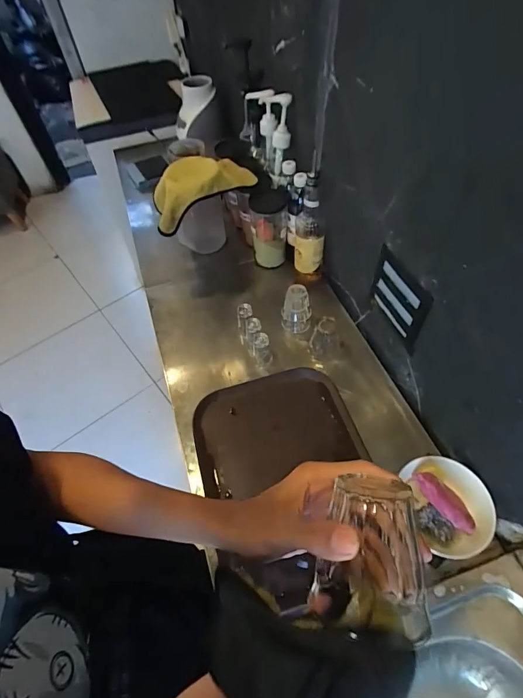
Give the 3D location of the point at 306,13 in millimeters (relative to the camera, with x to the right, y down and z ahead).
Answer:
(80, -591, 660)

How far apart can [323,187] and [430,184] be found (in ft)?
0.955

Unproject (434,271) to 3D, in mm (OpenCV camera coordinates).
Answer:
(265, -118, 575)

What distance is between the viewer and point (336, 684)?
20.2cm

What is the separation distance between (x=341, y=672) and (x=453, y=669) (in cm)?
57.8

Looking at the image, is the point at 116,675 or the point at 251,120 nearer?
the point at 116,675

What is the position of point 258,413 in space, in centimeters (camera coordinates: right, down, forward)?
(-0.5, 13.3, 78.1)

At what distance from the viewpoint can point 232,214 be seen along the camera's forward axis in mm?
1209

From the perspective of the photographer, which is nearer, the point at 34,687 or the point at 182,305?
the point at 34,687

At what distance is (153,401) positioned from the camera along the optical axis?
5.704 feet

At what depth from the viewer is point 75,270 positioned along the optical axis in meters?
2.259

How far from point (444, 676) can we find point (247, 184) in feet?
3.428

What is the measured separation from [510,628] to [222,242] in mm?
1003

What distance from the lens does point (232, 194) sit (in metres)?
1.020

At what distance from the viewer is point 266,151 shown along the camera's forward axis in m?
1.014

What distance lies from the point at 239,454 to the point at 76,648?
448 mm

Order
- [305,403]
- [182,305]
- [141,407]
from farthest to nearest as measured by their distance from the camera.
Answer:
[141,407], [182,305], [305,403]

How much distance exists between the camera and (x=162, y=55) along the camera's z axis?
1.688 m

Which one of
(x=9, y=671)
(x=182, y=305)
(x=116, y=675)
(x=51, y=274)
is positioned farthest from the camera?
(x=51, y=274)

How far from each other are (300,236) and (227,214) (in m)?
0.376

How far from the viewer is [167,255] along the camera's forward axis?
3.805 feet

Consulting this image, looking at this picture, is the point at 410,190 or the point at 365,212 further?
the point at 365,212

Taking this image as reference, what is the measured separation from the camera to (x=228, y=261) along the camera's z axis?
106.0 cm
